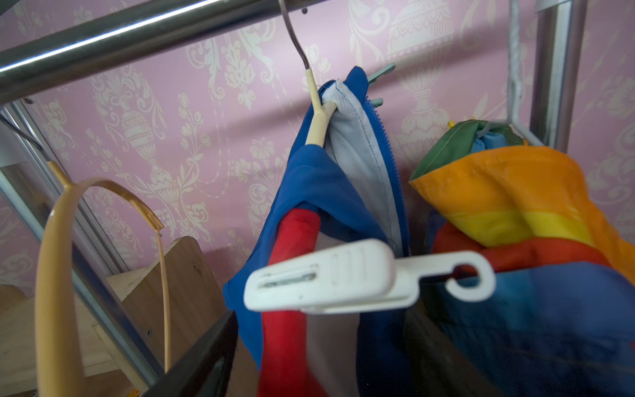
How far off is the spot at (177, 378) from whoever took this picture (cm)? Round it. Use a full sentence.

Along the camera's viewing axis, the spot at (177, 378) is 6 centimeters out.

Estimate depth: the spot at (116, 341). (Unit: cm) Round it. Use a full sentence.

The distance between the camera and the spot at (116, 341) comes out to 20 centimeters.

Give me the depth of the spot at (128, 159). (Unit: cm) Round it. Use a full sentence.

From where the picture was taken, the spot at (128, 159) is about 51 centimeters away.

Compare the spot at (538, 339) with the spot at (258, 110): which one is closer to the camera? Use a full sentence.

In the comparison between the spot at (538, 339) and the spot at (258, 110), the closer to the camera is the spot at (538, 339).

What's the 3D distance the spot at (538, 339) to the spot at (177, 378) (cm)? Round it. Use a full sentence.

Going straight from the spot at (538, 339) to the spot at (177, 378) covers 13 centimeters.

Camera-to-spot at (182, 60) range (cm)? Round it. Use a full sentence.

The spot at (182, 60) lies at roughly 39 centimeters from the camera.

